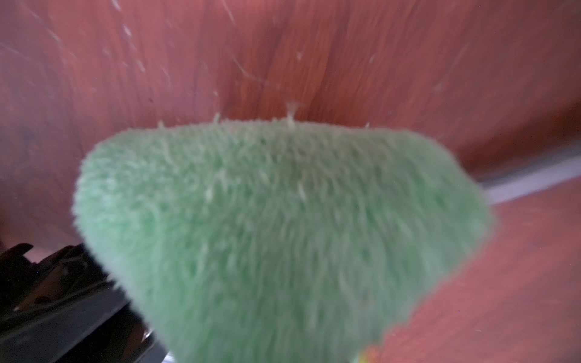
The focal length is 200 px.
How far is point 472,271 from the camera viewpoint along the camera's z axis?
0.357 ft

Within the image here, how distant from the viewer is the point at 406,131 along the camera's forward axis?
7.5 cm

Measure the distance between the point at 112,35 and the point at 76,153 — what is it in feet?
0.22

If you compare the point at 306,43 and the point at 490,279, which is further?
the point at 490,279

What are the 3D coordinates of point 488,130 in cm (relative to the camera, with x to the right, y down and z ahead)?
(7.5, -1.6, 7.4)

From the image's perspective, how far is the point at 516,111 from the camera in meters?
0.07

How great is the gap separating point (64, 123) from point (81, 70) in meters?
0.03

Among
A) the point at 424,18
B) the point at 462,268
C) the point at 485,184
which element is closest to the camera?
the point at 424,18

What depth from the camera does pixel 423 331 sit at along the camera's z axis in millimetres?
146

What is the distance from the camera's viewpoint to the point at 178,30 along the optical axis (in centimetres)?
7.2

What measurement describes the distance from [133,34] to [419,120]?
0.11 metres

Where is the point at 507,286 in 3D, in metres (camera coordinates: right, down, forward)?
(0.124, 0.055, 0.111)

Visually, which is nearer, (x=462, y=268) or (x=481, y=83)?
(x=481, y=83)

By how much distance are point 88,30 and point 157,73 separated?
2.7cm

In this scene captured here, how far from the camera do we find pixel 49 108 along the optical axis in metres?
0.10

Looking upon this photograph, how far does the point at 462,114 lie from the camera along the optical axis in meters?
0.07

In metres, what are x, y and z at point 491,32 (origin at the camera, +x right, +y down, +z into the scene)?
(0.062, -0.040, 0.060)

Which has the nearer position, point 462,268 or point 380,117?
point 380,117

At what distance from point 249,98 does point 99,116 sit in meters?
0.07

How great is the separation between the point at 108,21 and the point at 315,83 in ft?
0.26

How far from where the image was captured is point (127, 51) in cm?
7.9

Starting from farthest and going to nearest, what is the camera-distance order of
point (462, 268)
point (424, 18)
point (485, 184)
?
1. point (462, 268)
2. point (485, 184)
3. point (424, 18)

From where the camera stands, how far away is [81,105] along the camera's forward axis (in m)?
0.09
